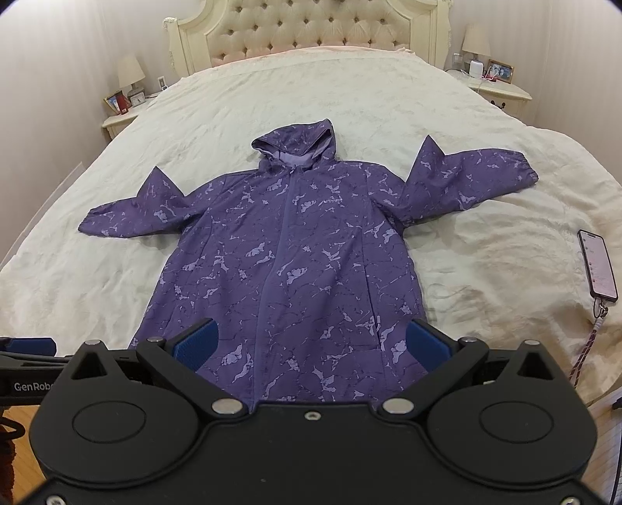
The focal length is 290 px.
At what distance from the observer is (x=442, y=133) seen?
717mm

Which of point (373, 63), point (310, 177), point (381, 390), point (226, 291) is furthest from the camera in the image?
point (373, 63)

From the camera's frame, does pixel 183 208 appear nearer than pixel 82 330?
No

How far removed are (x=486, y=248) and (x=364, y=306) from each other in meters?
0.230

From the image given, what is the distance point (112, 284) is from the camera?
46.7cm

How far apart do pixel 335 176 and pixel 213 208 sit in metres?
0.271

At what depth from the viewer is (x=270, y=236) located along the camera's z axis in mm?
523

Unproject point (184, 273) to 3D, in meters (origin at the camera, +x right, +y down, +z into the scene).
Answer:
(-0.229, 0.023, 0.472)

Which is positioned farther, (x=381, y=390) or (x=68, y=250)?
(x=68, y=250)

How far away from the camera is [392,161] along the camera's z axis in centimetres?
66.7

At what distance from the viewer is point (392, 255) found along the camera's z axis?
0.446 metres

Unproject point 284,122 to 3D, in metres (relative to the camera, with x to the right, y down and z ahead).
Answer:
(-0.096, -0.451, 0.869)

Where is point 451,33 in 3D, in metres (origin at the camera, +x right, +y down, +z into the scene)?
(0.828, -1.361, 1.185)

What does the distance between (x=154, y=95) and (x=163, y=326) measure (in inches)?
75.56

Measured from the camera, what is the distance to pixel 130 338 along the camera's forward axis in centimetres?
39.5

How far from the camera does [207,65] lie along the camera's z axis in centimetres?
147.8

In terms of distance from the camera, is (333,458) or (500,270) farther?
(500,270)

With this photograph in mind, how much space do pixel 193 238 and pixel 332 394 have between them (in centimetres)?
38.1

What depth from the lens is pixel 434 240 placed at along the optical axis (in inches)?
18.40

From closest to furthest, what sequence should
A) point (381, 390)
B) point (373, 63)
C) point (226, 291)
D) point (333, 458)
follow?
point (333, 458), point (381, 390), point (226, 291), point (373, 63)

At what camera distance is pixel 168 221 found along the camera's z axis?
520 millimetres

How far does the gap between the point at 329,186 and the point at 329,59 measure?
109.4 cm

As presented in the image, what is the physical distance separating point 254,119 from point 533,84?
1.824m
